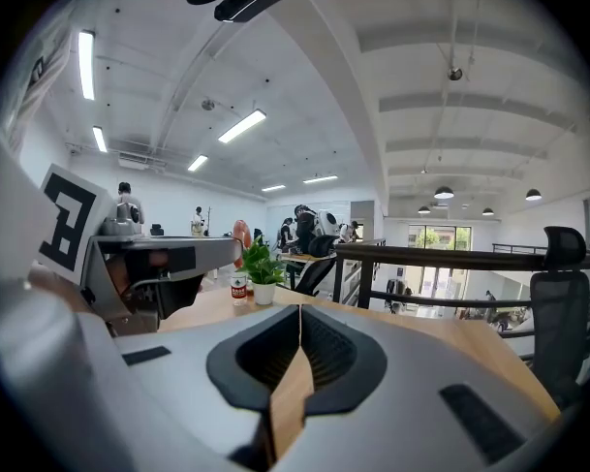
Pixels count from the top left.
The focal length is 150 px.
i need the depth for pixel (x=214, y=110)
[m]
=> 2.34 m
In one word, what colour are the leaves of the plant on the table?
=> Green
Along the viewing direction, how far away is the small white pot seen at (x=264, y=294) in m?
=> 0.57 m
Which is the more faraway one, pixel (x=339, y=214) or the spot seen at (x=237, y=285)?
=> pixel (x=339, y=214)
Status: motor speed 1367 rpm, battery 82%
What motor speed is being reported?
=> 1367 rpm
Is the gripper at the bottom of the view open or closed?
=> The gripper looks closed or nearly so, with its dark fingertips meeting at the far end.
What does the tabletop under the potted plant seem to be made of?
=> Light-coloured wood
